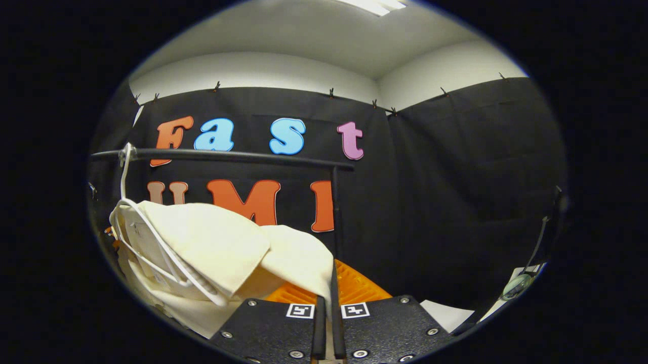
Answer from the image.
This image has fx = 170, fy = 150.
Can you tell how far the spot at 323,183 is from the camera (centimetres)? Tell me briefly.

91.1 cm, roughly.

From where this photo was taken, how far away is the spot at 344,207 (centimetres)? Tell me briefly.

Its depth is about 93.2 cm.

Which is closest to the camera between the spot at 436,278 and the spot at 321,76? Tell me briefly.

Closer: the spot at 436,278

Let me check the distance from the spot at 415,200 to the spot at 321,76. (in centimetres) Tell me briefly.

It comes to 202.6 cm.

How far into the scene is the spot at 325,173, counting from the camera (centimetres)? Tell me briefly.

That's 94.0 cm.

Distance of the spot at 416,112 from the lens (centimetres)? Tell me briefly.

Its depth is about 110.1 cm.

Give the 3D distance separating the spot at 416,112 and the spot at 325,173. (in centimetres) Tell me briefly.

About 103.2 cm, straight-line.

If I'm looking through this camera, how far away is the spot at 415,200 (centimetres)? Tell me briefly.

It's roughly 106.1 cm from the lens.

